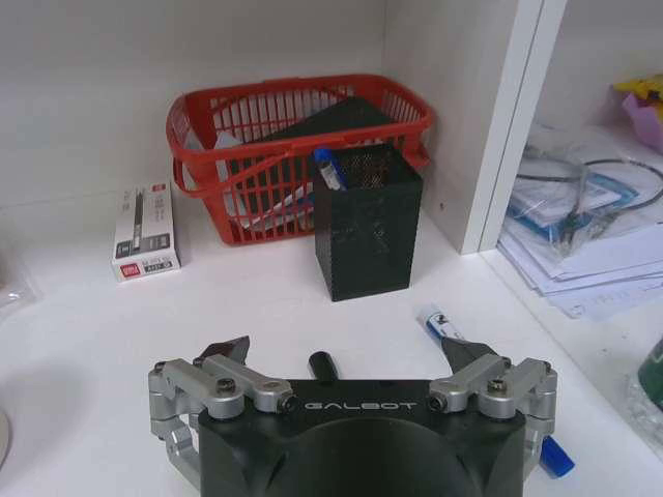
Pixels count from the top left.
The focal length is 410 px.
Kindly provide the distance between the blue pen located at (444, 326) and the surface at (630, 125). I need it in millimeters. Digits only.
Answer: 545
Taking 200 millimetres as the threshold, is the blue pen located at (444, 326) beyond it from the camera?
Answer: Yes
Less than 900 millimetres between the lens and the surface at (579, 244)?
Answer: Yes
Looking at this photo, what's the depth of the small white box located at (146, 233)? I need it in millimeters. Digits only.
Answer: 394
How far from the camera would you say the surface at (60, 434) is? I need it in millimeters. Digits only.
Answer: 260
Identify the one closer to the camera: the surface at (630, 125) or the surface at (267, 27).
Answer: surface at (267, 27)
Check if the surface at (207, 278) is closer to camera than the surface at (379, 40).
Answer: Yes
